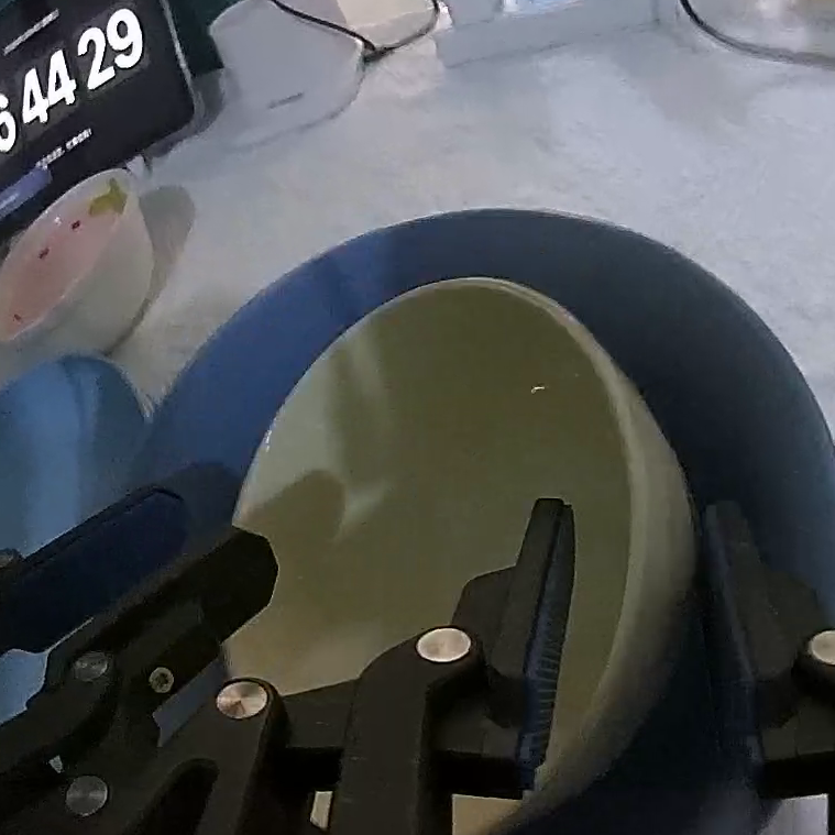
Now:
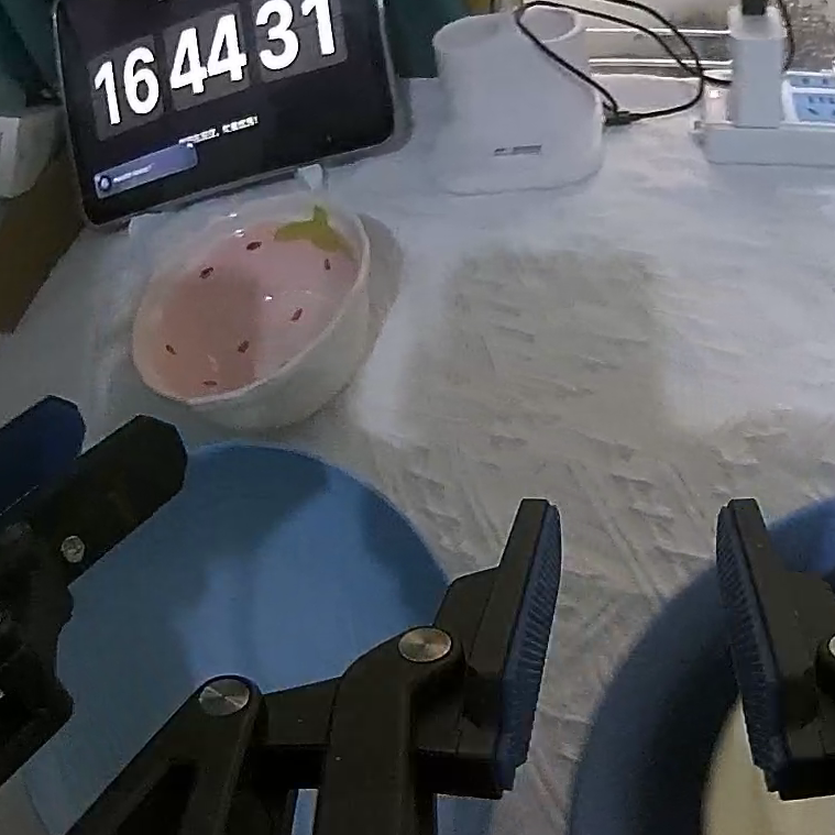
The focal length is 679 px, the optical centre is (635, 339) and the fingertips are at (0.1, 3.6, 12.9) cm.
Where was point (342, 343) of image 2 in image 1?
[116, 269]
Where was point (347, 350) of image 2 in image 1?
[125, 277]
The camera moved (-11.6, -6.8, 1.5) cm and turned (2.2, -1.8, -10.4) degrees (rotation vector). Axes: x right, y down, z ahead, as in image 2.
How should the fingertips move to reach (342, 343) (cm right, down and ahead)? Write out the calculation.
Same point in image 1: (116, 269)
Lens distortion: too large to triangulate
Estimated depth ≈ 25.2 cm
Right of the camera ≈ -11.7 cm
Down from the camera ≈ 0.1 cm
From the fingertips = (right, down, depth) - fingertips = (-11.7, 0.1, 25.2) - (0.1, 3.6, 12.9) = (-11.8, -3.5, 12.3) cm
Between the fingers? no
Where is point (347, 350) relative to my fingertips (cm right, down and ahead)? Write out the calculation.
Same point in image 1: (125, 277)
Lens distortion: too large to triangulate
Estimated depth ≈ 26.1 cm
Right of the camera ≈ -11.9 cm
Down from the camera ≈ 0.4 cm
From the fingertips = (right, down, depth) - fingertips = (-11.9, 0.4, 26.1) - (0.1, 3.6, 12.9) = (-12.0, -3.2, 13.2) cm
Between the fingers? no
